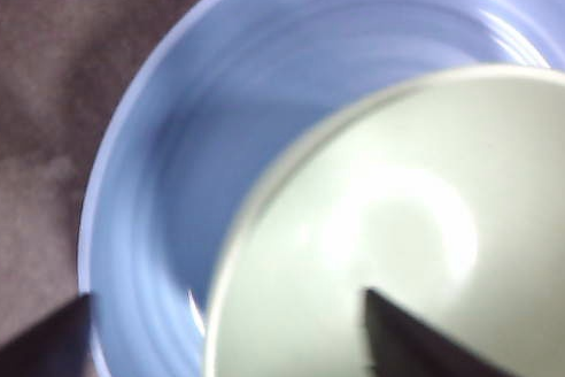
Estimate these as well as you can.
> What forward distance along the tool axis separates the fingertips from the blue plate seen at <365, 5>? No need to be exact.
Roughly 66 millimetres ahead of the tips.
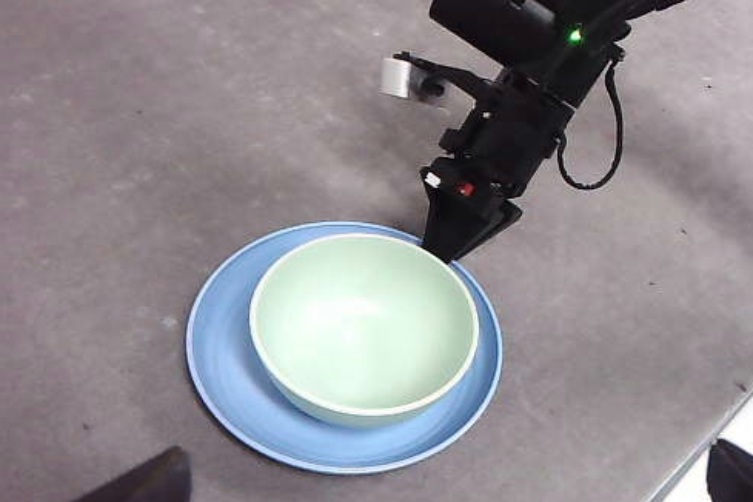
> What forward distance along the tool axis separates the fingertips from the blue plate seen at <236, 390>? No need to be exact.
Roughly 276 millimetres ahead of the tips.
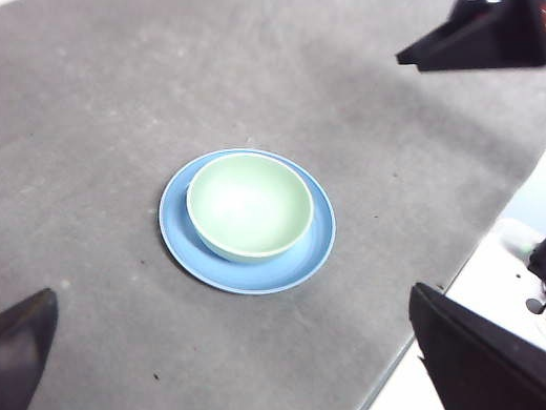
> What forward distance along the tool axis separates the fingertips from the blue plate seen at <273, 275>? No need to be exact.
Roughly 336 millimetres ahead of the tips.
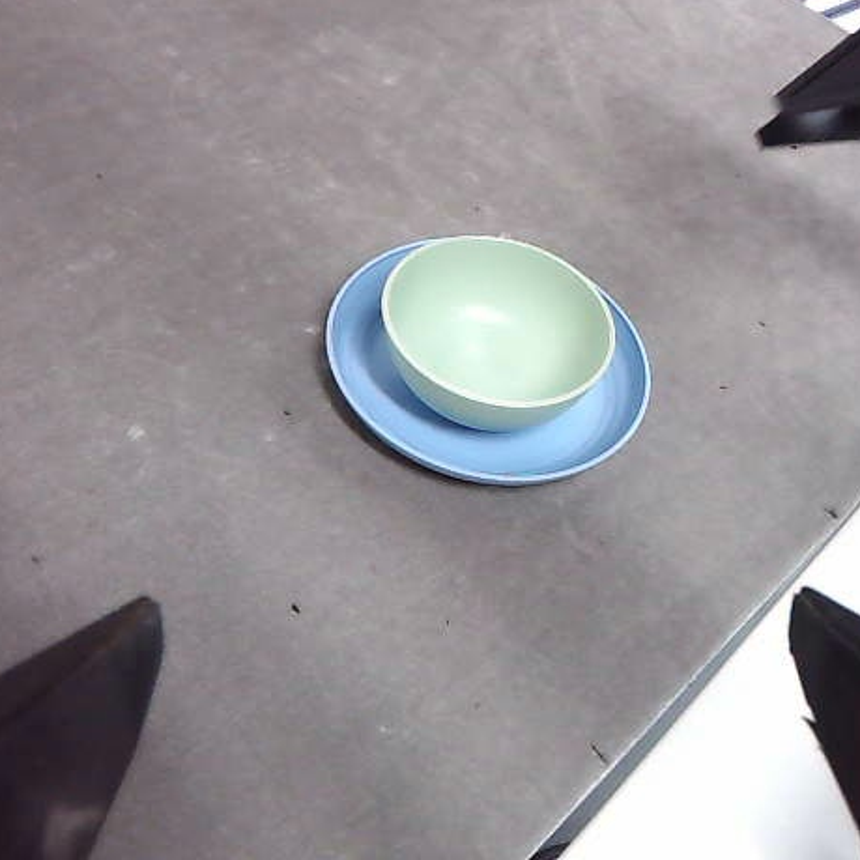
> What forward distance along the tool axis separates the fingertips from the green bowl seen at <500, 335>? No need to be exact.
Roughly 415 millimetres ahead of the tips.
